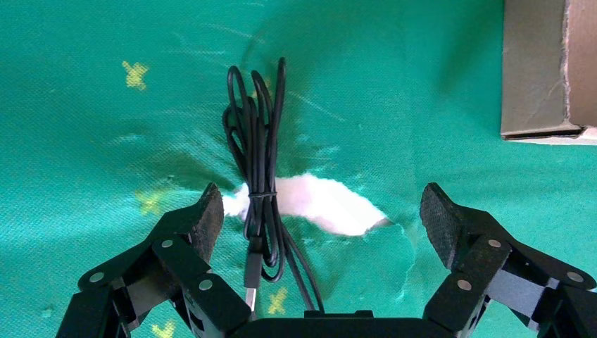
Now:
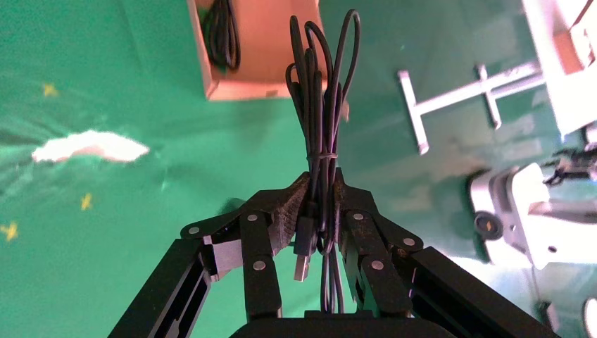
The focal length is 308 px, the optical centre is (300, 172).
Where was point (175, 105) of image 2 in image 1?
[450, 142]
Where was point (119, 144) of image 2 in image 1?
[347, 202]
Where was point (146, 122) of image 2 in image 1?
[397, 167]
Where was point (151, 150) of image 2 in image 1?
[395, 222]
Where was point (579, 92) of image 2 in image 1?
out of view
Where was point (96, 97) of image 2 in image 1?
[328, 110]
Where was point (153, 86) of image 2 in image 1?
[421, 100]
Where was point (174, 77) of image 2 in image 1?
[459, 86]
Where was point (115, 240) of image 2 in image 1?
out of view
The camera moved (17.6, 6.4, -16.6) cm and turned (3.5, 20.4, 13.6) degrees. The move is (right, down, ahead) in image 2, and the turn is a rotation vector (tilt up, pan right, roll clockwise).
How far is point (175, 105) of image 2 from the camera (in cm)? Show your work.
Match in image 1: (450, 142)
Lens distortion: small
Without the rotation = (450, 142) rotated by (-3.5, -20.4, -13.6) degrees = (323, 144)
Parallax in x = 323 - 175 = 148 px
Pixels from centre = 323 - 300 = 23 px
Depth = (focal length * move right - pixels from centre * move ahead) / parallax = (308 * 17.6 - 23 * (-16.6)) / 148 = (5420.8 - (-381.8)) / 148 = 5802.6 / 148 = 39.2 cm
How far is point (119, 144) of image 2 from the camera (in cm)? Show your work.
Match in image 1: (347, 202)
Lens distortion: small
Without the rotation = (347, 202) rotated by (-3.5, -20.4, -13.6) degrees = (245, 222)
Parallax in x = 245 - 119 = 126 px
Pixels from centre = 245 - 300 = -55 px
Depth = (focal length * move right - pixels from centre * move ahead) / parallax = (308 * 17.6 - (-55) * (-16.6)) / 126 = (5420.8 - 913) / 126 = 4507.8 / 126 = 35.8 cm
